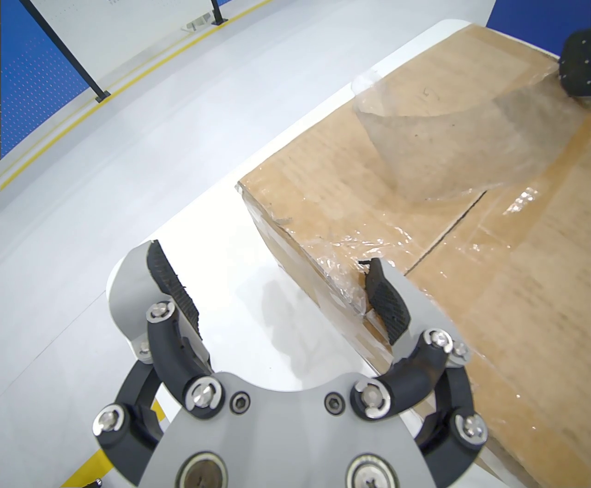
### is the camera less than 300 centimetres away from the surface at (73, 218)
Yes.

### is the camera less than 20 centimetres away from the surface at (195, 265)
No.

### is the camera less than 20 centimetres away from the surface at (498, 164)
Yes.

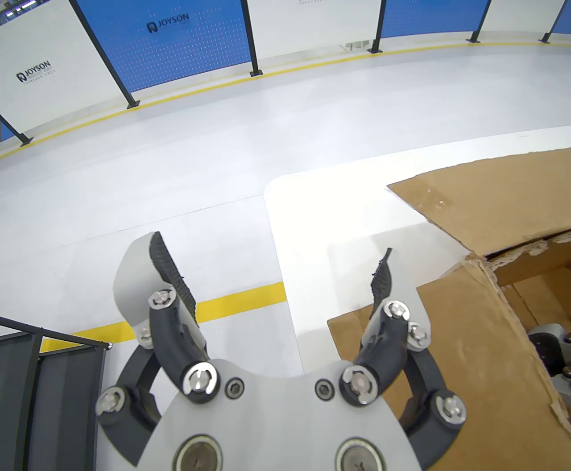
### is the camera less than 200 centimetres away from the surface at (377, 128)
Yes.

### is the camera less than 70 centimetres away from the surface at (287, 138)
No.

### is the camera less than 100 centimetres away from the surface at (134, 139)
No.

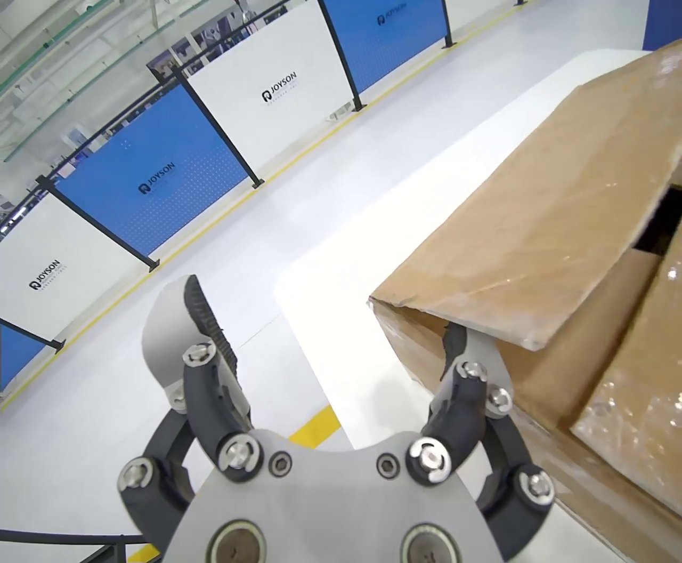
### is the camera less than 200 centimetres away from the surface at (224, 14)
No.

### is the camera less than 93 centimetres away from the surface at (415, 208)
Yes.

### is the camera less than 60 centimetres away from the surface at (300, 422)
No.

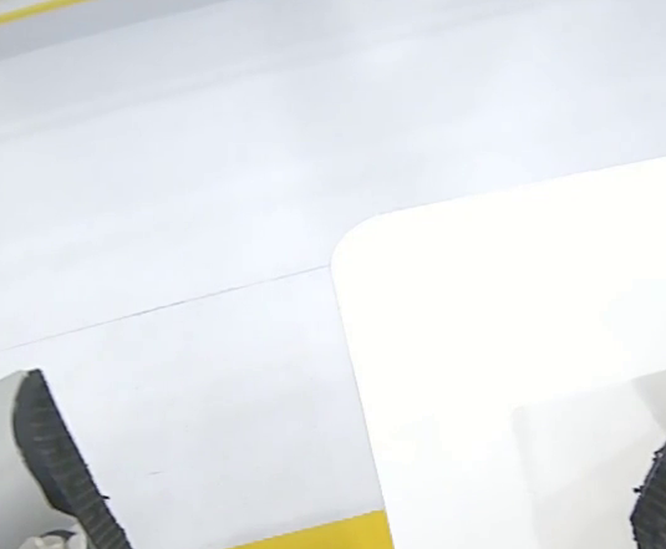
### is the camera less than 90 centimetres away from the surface at (562, 294)
Yes.

### is the camera less than 120 centimetres away from the surface at (85, 34)
No.

### is the camera less than 200 centimetres away from the surface at (125, 295)
Yes.

